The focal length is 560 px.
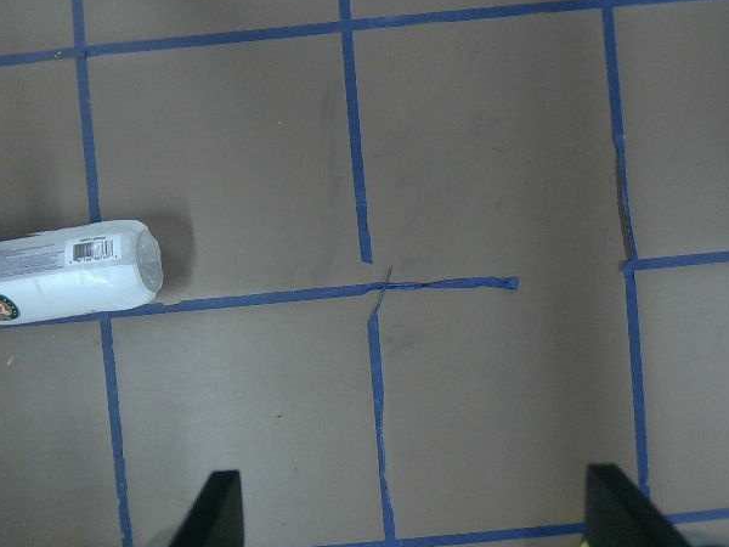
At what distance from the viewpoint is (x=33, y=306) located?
456 mm

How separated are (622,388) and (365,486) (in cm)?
25.5

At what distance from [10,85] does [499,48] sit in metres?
0.45

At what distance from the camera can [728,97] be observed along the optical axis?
1.674ft

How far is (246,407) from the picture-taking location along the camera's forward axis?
52.1 cm

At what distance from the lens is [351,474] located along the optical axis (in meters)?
0.52

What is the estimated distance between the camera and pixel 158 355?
0.52m

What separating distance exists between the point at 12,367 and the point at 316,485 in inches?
11.89

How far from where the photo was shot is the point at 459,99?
1.681 feet

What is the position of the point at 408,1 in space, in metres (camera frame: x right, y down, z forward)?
(0.040, -0.245, 0.510)

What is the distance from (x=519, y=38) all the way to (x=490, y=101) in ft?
0.20

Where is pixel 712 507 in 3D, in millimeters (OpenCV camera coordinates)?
(325, 218, 520)

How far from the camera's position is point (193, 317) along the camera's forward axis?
1.704 ft

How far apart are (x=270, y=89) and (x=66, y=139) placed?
19.2cm

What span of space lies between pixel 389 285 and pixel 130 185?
0.831 ft

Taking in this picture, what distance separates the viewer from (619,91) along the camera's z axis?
511mm

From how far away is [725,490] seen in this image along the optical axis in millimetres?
520

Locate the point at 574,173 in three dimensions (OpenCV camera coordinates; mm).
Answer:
(191, -91, 514)
